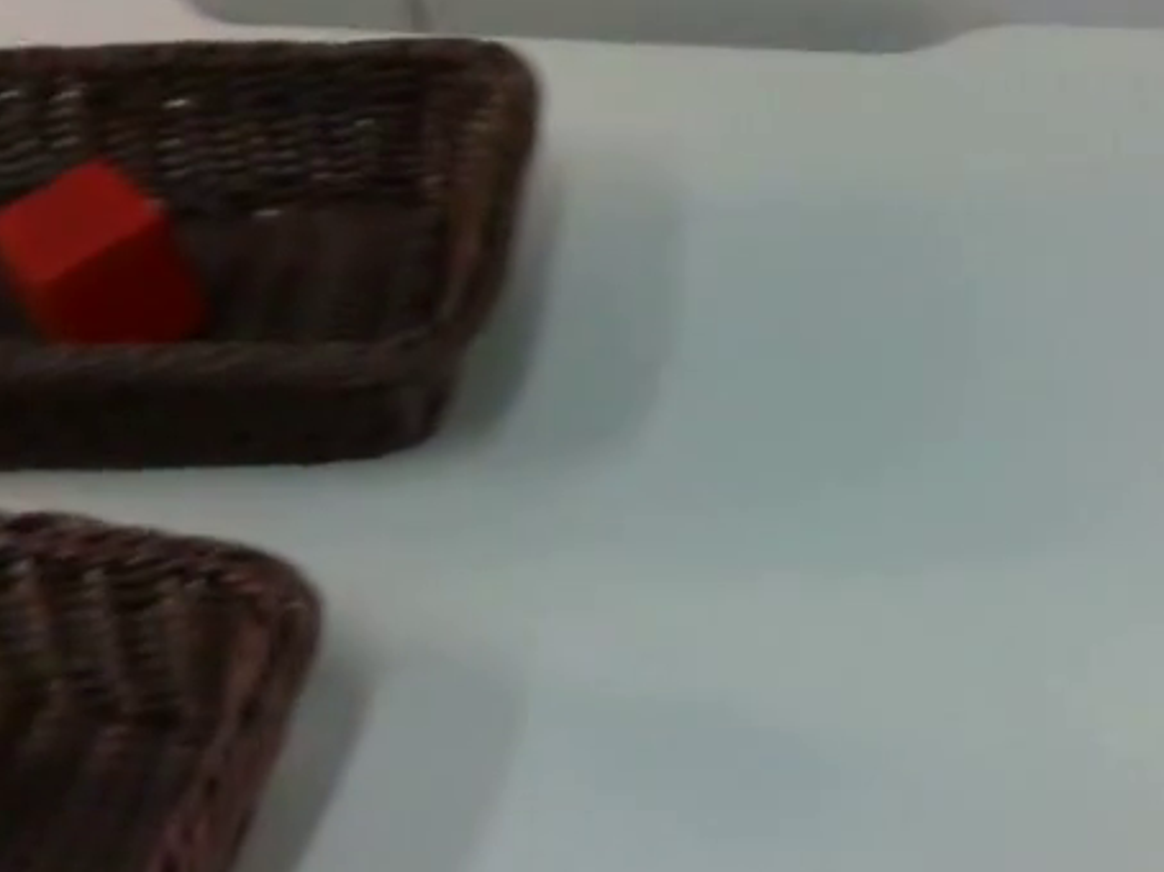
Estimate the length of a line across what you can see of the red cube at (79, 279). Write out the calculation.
Real size ≈ 5.7 cm
Edge pixels: (25, 308), (170, 232)
Size in pixels = √((170 - 25)² + (308 - 232)²) = 164 px
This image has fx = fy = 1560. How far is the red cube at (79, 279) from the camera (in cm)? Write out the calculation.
Depth = focal length × real size / size in pixels = 1560 × 5.7 / 164 = 54.2 cm
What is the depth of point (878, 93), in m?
0.71
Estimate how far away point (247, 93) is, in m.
0.62
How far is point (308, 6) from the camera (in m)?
0.79
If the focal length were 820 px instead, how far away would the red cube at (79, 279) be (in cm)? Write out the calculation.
Depth = focal length × real size / size in pixels = 820 × 5.7 / 164 = 28.5 cm
